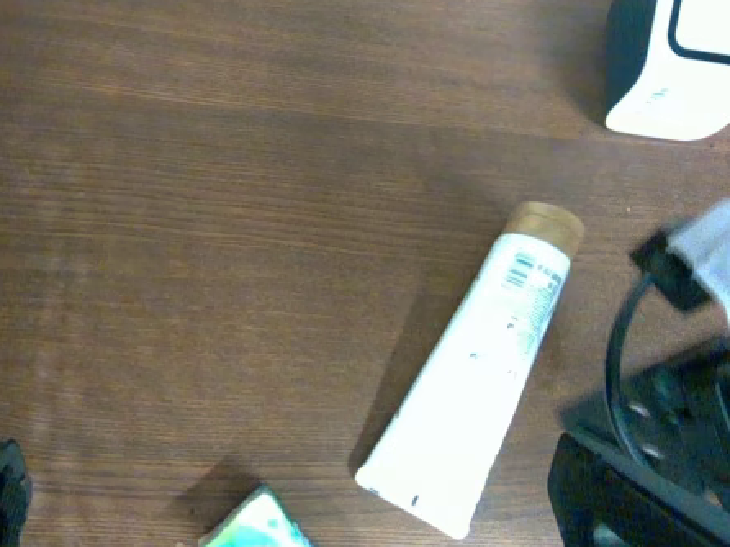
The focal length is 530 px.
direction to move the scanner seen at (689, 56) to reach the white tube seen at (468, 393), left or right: left
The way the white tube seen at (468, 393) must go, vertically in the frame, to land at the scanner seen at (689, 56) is up.
